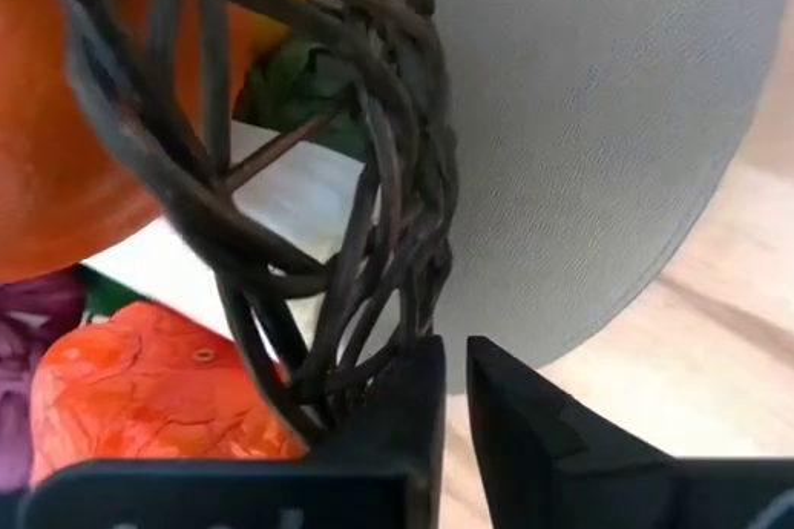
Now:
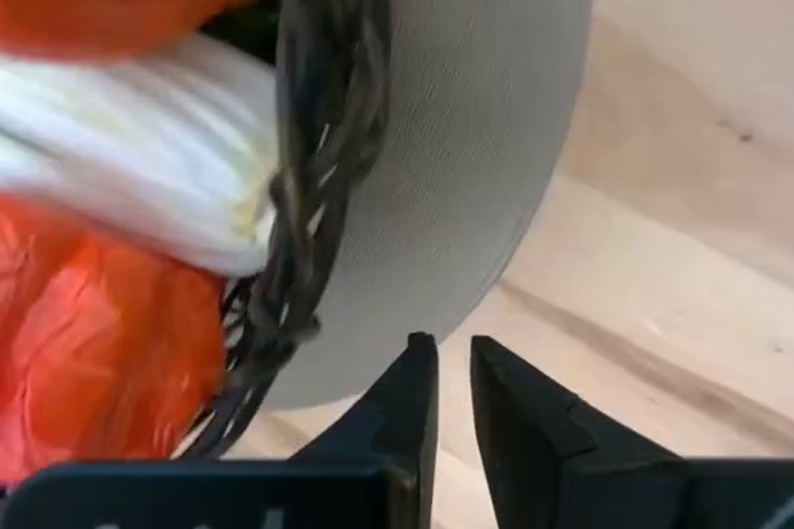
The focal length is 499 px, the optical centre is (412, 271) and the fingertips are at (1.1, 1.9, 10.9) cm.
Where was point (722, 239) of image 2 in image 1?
out of view
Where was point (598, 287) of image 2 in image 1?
[779, 283]
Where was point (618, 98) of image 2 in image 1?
out of view
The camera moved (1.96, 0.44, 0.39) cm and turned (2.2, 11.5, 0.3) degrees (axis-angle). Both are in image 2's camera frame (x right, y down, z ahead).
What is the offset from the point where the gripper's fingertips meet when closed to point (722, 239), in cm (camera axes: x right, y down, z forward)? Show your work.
Same point in image 1: out of view, so can't triangulate
Depth by eye ≈ 16.3 cm
Right of the camera ≈ 10.3 cm
Down from the camera ≈ -1.0 cm
From the fingertips = (right, down, depth) - fingertips = (10.3, -1.0, 16.3) - (1.1, 1.9, 10.9) = (9.2, -2.9, 5.4) cm
Would closing now pinch that exact spot? no
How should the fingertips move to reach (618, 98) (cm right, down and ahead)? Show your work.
Same point in image 1: out of view, so can't triangulate
Depth by eye ≈ 15.8 cm
Right of the camera = (x - centre x) · depth / focal length = (618 - 412) · 15.8 / 499 = 6.5 cm
Down from the camera = (y - centre y) · depth / focal length = (98 - 271) · 15.8 / 499 = -5.5 cm
From the fingertips = (right, down, depth) - fingertips = (6.5, -5.5, 15.8) - (1.1, 1.9, 10.9) = (5.4, -7.4, 4.9) cm
Would closing now pinch that exact spot? no
